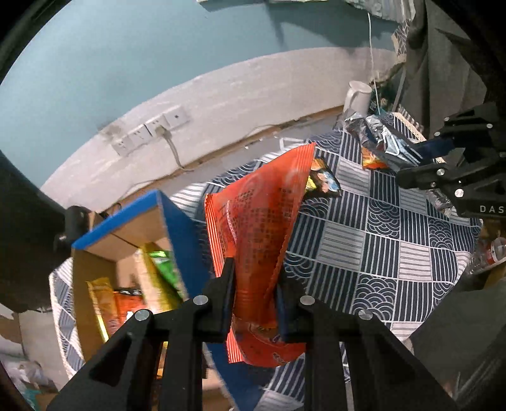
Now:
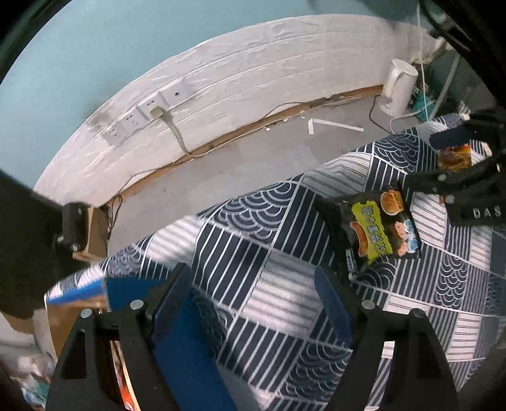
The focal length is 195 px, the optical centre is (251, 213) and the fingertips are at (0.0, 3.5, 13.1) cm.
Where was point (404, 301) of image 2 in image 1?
[340, 226]
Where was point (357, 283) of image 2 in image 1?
[300, 213]
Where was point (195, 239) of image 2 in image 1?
[201, 193]
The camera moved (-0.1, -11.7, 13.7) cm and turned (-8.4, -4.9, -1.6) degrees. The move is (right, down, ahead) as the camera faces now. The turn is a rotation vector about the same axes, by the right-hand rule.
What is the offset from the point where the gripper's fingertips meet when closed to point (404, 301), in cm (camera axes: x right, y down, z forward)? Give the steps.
Same point in image 1: (340, 226)
Lens distortion: too large to triangulate
Depth by eye ≈ 15.3 cm
Right of the camera ≈ 17.6 cm
Down from the camera ≈ 10.1 cm
Offset = (right, down, depth) - fingertips = (17.6, 10.1, 15.3) - (0.0, 3.5, 13.1) = (17.6, 6.6, 2.2) cm
Between the fingers? no
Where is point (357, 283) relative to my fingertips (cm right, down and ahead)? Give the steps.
Same point in image 1: (300, 213)
Lens distortion: too large to triangulate
Depth by eye ≈ 17.3 cm
Right of the camera ≈ 11.1 cm
Down from the camera ≈ 7.4 cm
Offset = (right, down, depth) - fingertips = (11.1, 7.4, 17.3) - (0.0, 3.5, 13.1) = (11.1, 3.9, 4.2) cm
Between the fingers? no
